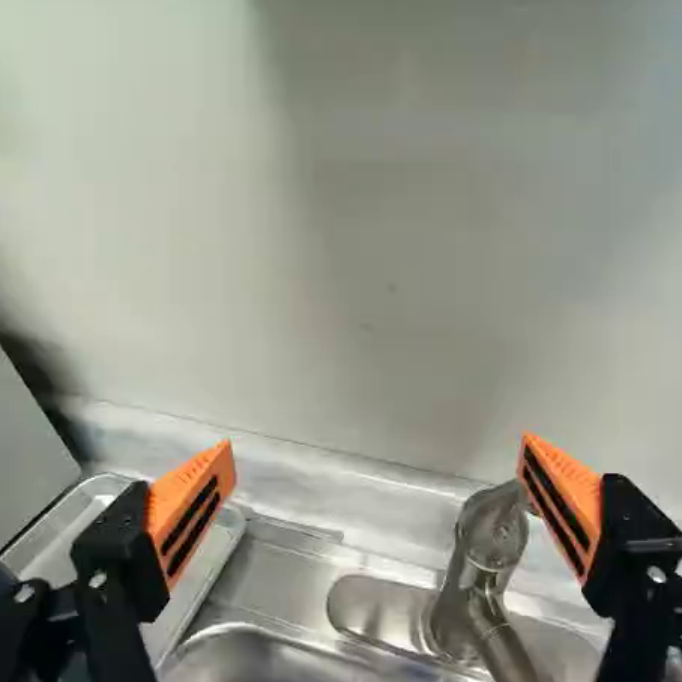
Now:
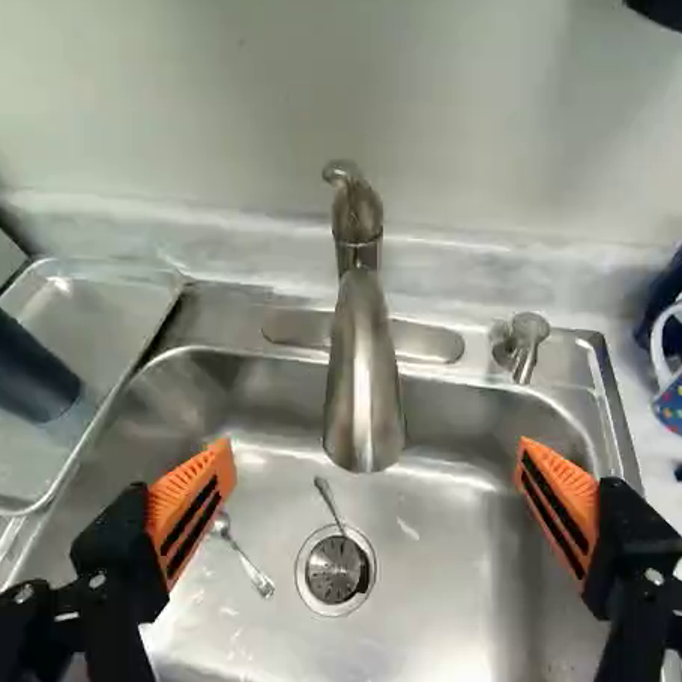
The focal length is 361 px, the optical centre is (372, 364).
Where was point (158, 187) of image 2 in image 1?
[241, 419]
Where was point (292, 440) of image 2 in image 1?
out of view
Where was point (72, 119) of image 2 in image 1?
[175, 357]
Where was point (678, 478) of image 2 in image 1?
out of view
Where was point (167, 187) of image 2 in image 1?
[251, 421]
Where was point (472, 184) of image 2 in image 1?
[608, 464]
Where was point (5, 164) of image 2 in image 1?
[92, 379]
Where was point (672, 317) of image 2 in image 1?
out of view
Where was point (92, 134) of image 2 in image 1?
[190, 371]
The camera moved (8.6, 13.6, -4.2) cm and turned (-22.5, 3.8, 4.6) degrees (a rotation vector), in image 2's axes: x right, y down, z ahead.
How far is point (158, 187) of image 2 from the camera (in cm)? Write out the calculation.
Same point in image 1: (241, 419)
Lens distortion: small
Corrected for the turn = (241, 419) rotated by (22.5, -3.8, -4.6) degrees = (210, 287)
Shift in y = 287 - 187 = 100 px
Pixels from centre = 287 - 364 = -77 px
Depth = (focal length * move down - pixels from centre * move ahead) / shift = (361 * 13.6 - (-77) * (-4.2)) / 100 = (4909.6 - 323.4) / 100 = 4586.2 / 100 = 45.9 cm
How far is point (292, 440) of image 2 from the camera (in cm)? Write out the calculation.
Same point in image 1: out of view, so can't triangulate
Depth ≈ 58.3 cm
